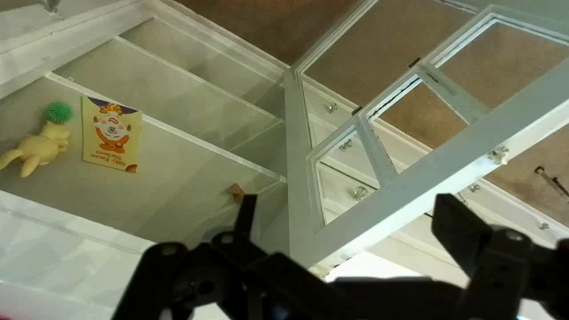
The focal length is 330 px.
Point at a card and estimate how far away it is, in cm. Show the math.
Pixel: (112, 134)
Edge pixels: (82, 132), (139, 137)
Apparent size = √((139 - 82)² + (137 - 132)²) = 57 px
Real size ≈ 10.7 cm
Distance = focal length × real size / apparent size = 330 × 10.7 / 57 = 61.9 cm
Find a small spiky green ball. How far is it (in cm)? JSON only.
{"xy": [60, 112], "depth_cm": 58.8}
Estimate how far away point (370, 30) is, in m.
1.175
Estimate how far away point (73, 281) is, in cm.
29.4
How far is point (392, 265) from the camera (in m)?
0.626
